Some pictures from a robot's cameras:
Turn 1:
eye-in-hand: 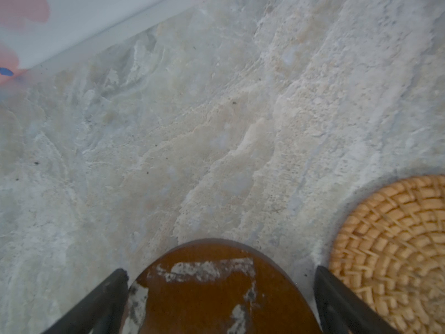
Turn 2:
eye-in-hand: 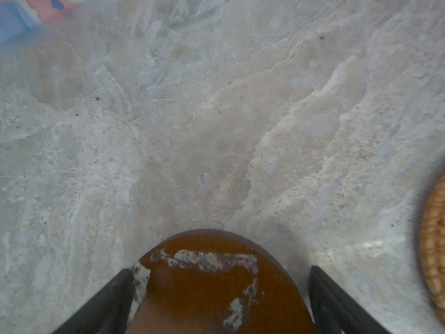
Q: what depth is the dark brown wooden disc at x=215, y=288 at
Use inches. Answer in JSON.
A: {"estimate_in": 3.1}
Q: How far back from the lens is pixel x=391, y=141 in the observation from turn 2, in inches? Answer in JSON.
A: {"estimate_in": 3.9}
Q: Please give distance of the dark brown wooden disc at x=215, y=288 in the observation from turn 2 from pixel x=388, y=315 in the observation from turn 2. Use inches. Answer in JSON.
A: {"estimate_in": 3.5}
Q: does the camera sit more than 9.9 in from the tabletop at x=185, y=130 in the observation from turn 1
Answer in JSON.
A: {"estimate": false}
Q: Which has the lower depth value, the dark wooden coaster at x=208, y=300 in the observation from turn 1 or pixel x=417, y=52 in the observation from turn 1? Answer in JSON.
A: {"estimate": "dark wooden coaster at x=208, y=300 in the observation from turn 1"}
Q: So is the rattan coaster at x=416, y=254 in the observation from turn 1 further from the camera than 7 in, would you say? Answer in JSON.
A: {"estimate": false}
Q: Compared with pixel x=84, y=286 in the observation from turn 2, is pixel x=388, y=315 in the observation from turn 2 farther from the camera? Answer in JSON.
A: {"estimate": false}
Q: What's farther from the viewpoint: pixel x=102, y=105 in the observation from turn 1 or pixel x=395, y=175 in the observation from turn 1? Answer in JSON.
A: {"estimate": "pixel x=102, y=105 in the observation from turn 1"}
